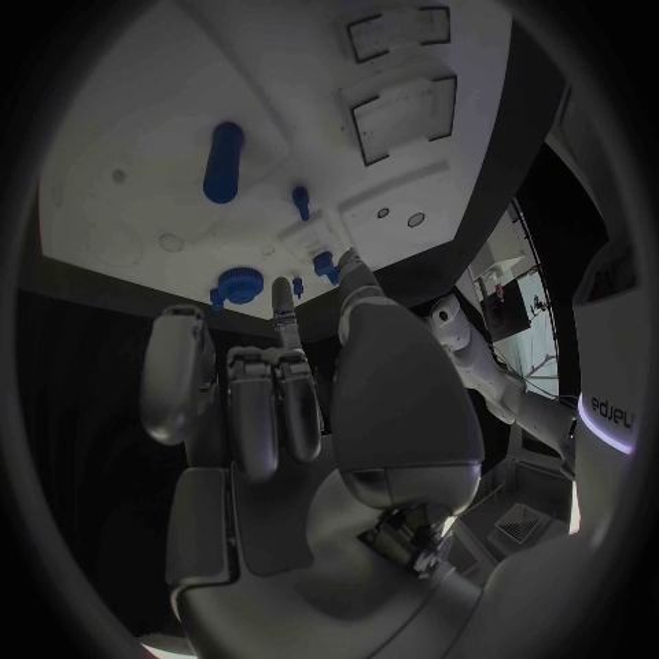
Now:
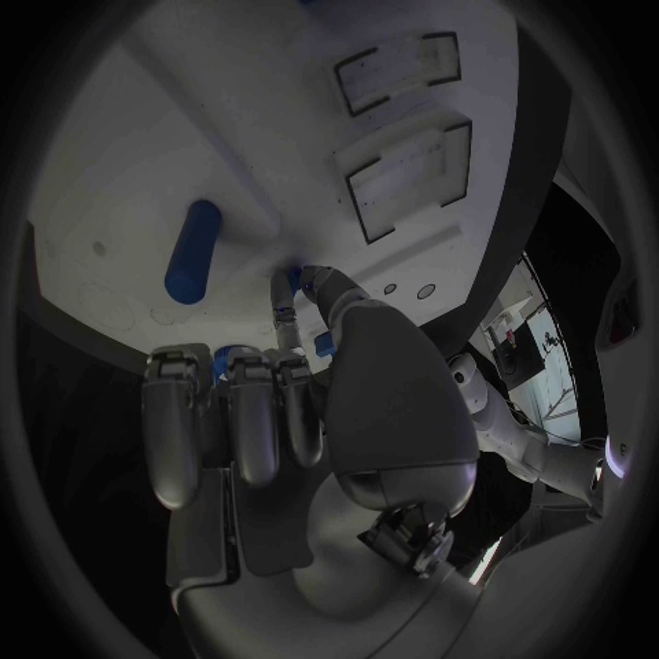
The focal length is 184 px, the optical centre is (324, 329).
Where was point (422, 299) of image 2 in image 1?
[412, 228]
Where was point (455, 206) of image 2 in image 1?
[442, 143]
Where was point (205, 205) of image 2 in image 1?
[229, 126]
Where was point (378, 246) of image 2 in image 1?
[374, 170]
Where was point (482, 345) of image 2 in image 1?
[470, 293]
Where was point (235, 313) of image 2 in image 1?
[242, 233]
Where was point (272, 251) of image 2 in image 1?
[281, 171]
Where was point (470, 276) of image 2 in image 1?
[458, 213]
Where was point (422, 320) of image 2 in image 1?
[412, 250]
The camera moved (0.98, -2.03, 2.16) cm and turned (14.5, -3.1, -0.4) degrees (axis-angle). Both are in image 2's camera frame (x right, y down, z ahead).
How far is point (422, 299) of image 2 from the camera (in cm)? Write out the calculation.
In image 1: (412, 228)
Lens distortion: too large to triangulate
Depth ≈ 19.1 cm
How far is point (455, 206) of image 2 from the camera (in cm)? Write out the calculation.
In image 1: (442, 143)
Lens distortion: too large to triangulate
Depth ≈ 10.7 cm
